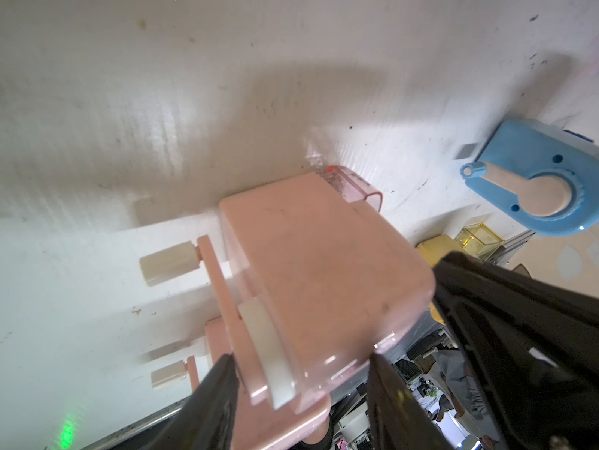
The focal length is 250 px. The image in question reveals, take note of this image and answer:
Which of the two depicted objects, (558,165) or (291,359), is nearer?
(291,359)

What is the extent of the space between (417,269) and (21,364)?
18.1 cm

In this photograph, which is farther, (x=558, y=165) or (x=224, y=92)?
(x=558, y=165)

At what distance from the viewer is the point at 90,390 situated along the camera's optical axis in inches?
6.13

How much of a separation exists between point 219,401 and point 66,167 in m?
0.083

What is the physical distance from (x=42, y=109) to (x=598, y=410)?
195mm

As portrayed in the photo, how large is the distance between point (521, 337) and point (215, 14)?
0.154m

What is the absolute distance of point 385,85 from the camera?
0.118 m

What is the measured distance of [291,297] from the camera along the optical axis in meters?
0.084

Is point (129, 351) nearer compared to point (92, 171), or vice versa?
point (92, 171)

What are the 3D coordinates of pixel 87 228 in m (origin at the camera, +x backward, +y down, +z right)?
(-0.094, 0.001, -0.079)

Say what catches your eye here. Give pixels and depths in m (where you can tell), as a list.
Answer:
- clear pink tray (356, 186)
- pink pencil sharpener (317, 265): 0.092 m

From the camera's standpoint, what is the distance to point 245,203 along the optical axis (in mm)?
108

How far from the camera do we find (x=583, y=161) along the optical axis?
0.159 metres

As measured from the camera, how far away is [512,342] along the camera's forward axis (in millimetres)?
108

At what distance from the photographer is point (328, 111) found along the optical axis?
0.112 m

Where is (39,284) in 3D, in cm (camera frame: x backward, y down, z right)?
(-9.8, 2.2, -10.1)

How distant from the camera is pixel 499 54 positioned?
0.468ft
